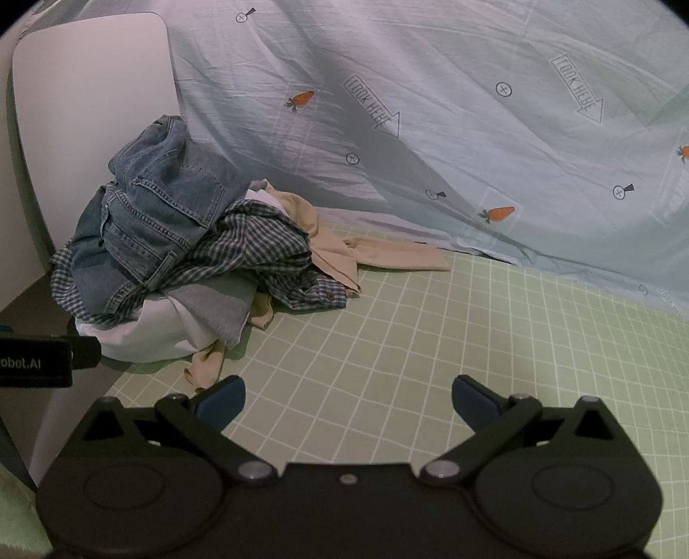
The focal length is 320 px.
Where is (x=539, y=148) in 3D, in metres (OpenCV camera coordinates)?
(0.326, -0.263, 0.444)

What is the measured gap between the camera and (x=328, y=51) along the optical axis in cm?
44.9

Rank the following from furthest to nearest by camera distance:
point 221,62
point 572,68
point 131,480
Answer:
point 221,62, point 572,68, point 131,480

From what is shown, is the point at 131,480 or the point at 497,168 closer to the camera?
the point at 131,480

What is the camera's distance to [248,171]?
2.138 feet

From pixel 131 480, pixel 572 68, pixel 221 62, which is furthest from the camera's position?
pixel 221 62

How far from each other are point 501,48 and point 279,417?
2.092 feet

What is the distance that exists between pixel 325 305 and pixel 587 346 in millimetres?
445

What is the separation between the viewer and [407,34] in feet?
1.301

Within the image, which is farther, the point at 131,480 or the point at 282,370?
the point at 282,370

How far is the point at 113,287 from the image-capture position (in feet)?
1.104

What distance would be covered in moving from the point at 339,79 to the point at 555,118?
0.390 meters

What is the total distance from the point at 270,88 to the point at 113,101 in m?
0.321

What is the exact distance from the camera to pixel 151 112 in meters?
0.460

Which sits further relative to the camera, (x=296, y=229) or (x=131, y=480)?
(x=296, y=229)

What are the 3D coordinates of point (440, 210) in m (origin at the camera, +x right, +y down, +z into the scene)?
(0.175, -0.176, 0.606)

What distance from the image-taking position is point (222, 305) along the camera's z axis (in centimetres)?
39.2

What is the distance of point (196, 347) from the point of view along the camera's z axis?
376 millimetres

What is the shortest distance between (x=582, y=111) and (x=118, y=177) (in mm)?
744

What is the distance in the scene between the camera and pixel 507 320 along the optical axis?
1.568 ft

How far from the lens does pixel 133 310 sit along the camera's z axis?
13.89 inches

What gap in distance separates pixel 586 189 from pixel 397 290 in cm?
41.6

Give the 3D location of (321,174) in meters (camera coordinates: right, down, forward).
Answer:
(-0.068, -0.266, 0.648)
